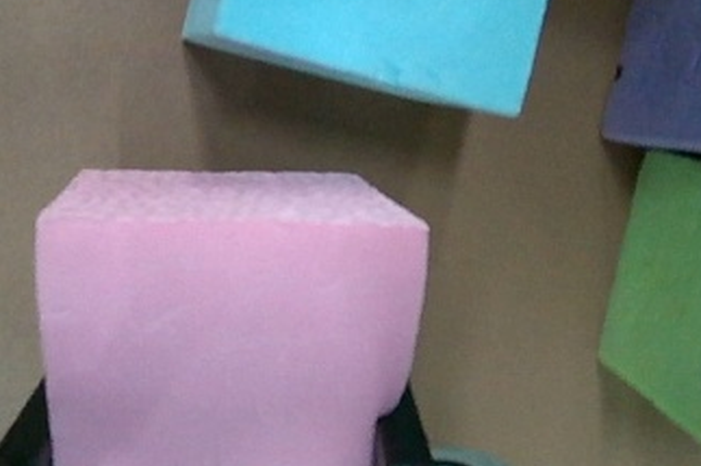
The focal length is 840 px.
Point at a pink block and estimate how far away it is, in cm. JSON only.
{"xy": [233, 311], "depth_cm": 12.6}
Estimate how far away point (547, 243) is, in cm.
22.8
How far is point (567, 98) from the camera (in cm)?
22.6
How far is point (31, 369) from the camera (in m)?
0.20
